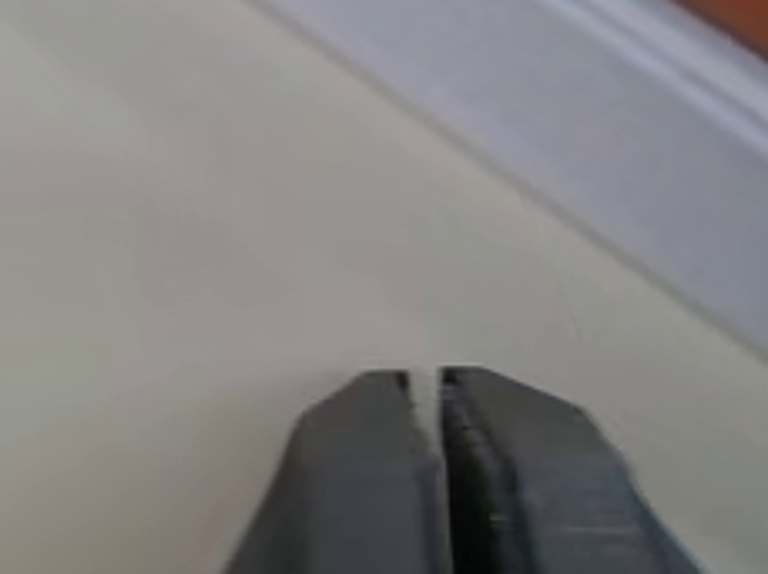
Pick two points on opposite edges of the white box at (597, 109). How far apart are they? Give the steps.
Real size ≈ 2.1 cm
Endpoints: (540, 193), (672, 3)
Size in the image = √((672 − 540)² + (193 − 3)²) = 231 px
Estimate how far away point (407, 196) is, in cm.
12.1
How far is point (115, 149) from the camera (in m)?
0.115
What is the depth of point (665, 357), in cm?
12.7
